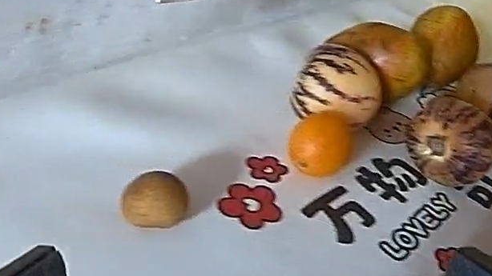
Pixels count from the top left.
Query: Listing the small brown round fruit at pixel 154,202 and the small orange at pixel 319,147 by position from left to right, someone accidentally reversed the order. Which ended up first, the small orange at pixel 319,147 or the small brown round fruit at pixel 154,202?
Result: the small orange
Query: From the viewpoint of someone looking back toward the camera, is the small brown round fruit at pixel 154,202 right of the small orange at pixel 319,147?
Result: yes
